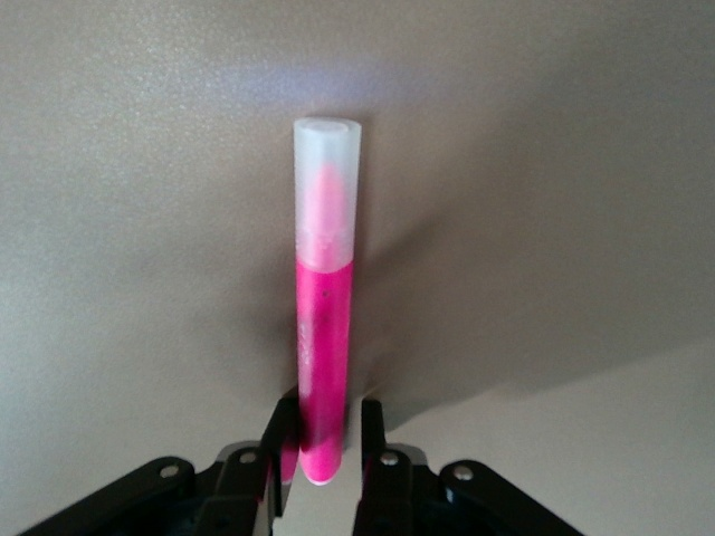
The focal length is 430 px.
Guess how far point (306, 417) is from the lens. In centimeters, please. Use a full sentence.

Point (306, 417) appears at a camera distance of 14.6 cm.

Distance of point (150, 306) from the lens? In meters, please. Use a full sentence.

Point (150, 306) appears at a camera distance of 0.137 m.

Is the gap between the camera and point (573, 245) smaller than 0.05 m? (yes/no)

No.

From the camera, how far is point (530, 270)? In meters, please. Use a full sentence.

Along the camera's viewing axis, point (530, 270) is 0.126 m out.

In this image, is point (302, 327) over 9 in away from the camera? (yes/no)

No.

